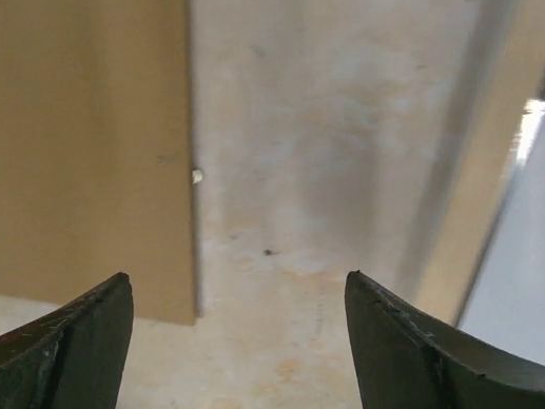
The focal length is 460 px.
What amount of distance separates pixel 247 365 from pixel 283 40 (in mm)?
156

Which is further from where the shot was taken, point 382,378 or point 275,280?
point 275,280

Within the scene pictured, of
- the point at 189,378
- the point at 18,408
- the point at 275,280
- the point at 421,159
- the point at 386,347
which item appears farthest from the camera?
the point at 189,378

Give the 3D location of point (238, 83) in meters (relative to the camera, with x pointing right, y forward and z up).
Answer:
(-0.015, 0.200, 0.052)

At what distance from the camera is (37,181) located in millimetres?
233

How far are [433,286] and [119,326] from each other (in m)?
0.134

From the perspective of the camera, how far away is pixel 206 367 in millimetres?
237

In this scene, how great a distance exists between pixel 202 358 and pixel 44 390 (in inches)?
6.44

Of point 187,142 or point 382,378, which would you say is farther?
point 187,142

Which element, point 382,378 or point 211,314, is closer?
point 382,378

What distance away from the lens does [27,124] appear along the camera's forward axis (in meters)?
0.227

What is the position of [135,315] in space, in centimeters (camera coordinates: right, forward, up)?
(-7.3, 23.6, -5.9)

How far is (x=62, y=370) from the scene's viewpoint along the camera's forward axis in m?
0.087

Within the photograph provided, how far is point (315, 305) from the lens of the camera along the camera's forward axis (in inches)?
8.43

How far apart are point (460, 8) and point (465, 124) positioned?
4.3 cm

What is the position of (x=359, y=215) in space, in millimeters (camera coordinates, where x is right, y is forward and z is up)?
(38, 200, -5)

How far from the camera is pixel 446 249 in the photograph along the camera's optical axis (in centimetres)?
19.4

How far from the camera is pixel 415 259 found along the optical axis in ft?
0.650

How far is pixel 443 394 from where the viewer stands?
0.077 m

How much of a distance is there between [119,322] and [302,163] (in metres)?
0.106

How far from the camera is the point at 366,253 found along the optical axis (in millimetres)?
203

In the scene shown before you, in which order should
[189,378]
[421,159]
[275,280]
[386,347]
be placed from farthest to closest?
[189,378]
[275,280]
[421,159]
[386,347]
